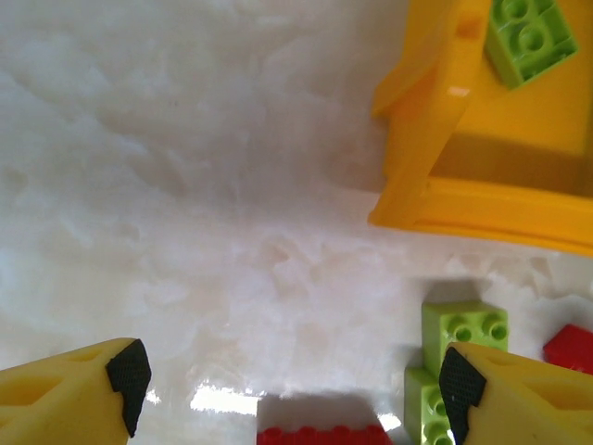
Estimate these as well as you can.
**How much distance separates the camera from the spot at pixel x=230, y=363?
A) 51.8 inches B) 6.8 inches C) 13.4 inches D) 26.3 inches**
B)

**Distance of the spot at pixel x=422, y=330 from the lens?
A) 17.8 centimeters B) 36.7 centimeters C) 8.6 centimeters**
A)

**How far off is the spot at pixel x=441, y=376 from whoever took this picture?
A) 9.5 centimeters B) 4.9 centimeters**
A)

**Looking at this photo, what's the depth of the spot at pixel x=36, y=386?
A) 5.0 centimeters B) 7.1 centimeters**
B)

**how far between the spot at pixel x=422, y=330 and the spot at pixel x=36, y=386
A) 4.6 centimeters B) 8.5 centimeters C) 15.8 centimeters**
C)

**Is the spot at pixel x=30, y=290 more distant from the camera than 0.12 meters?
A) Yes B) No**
A)

